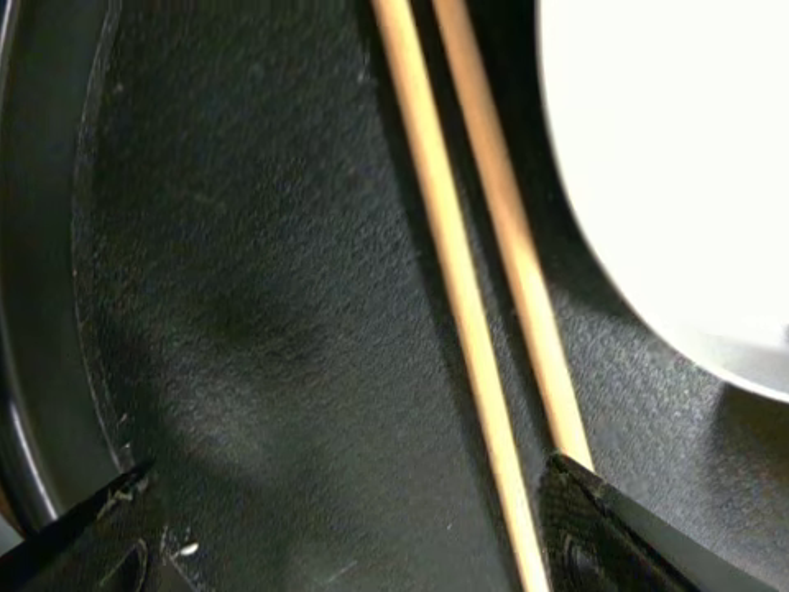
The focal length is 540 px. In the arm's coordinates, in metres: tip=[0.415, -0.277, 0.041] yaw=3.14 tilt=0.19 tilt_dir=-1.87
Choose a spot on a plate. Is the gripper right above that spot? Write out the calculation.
Plate: pixel (719, 165)
Where the gripper would land: (346, 384)
Offset right in the picture: about 0.086 m
Offset up in the picture: about 0.055 m
Picture right, in the arm's axes = (cos(yaw), sin(yaw)) = (cos(3.14), sin(3.14)) = (-1.000, 0.002)
Picture up, in the arm's axes = (-sin(yaw), cos(yaw)) = (-0.002, -1.000)
Move = offset right * picture right + offset up * picture up = 0.086 * (-1.000, 0.002) + 0.055 * (-0.002, -1.000) = (-0.086, -0.055) m
New position = tip + move = (0.415, -0.277) + (-0.086, -0.055) = (0.329, -0.332) m
Distance to move = sqrt((-0.086)^2 + (-0.055)^2) = 0.102 m
Lined up (within 0.02 m)? 0.102 >= 0.02, so no
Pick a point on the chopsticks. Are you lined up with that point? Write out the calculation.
Chopsticks: pixel (474, 296)
Where the gripper would land: (346, 384)
Offset right in the picture: about 0.030 m
Offset up in the picture: about 0.024 m
Picture right, in the arm's axes = (cos(yaw), sin(yaw)) = (cos(3.14), sin(3.14)) = (-1.000, 0.002)
Picture up, in the arm's axes = (-sin(yaw), cos(yaw)) = (-0.002, -1.000)
Move = offset right * picture right + offset up * picture up = 0.030 * (-1.000, 0.002) + 0.024 * (-0.002, -1.000) = (-0.030, -0.024) m
New position = tip + move = (0.415, -0.277) + (-0.030, -0.024) = (0.385, -0.301) m
Distance to move = sqrt((-0.030)^2 + (-0.024)^2) = 0.038 m
Lined up (within 0.02 m)? 0.038 >= 0.02, so no
